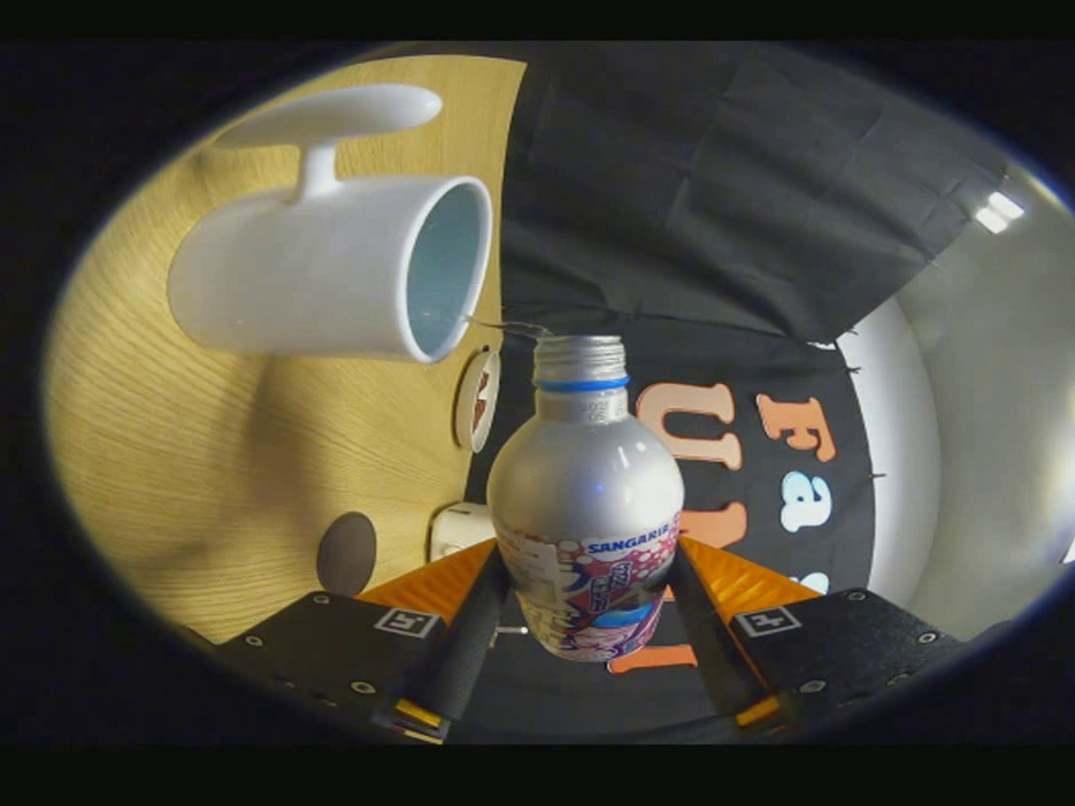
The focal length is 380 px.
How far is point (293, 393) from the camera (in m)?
0.187
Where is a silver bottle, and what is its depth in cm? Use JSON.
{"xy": [586, 489], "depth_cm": 9.8}
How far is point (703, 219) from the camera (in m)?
0.689
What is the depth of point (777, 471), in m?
0.906
